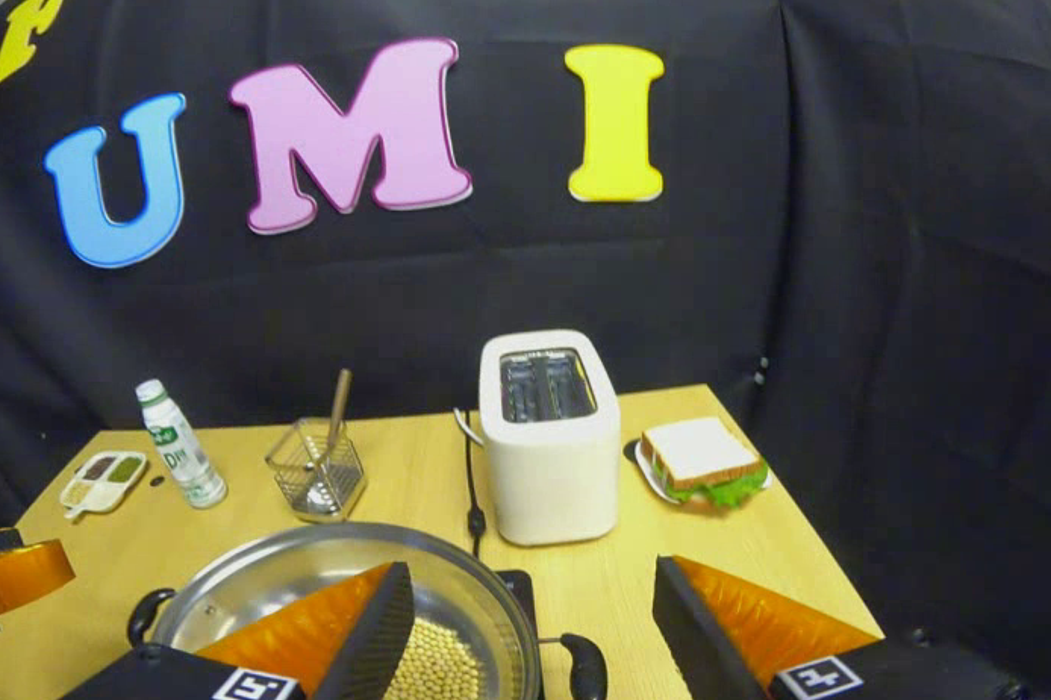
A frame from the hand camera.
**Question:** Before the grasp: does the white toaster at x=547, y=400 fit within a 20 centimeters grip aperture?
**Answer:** Yes

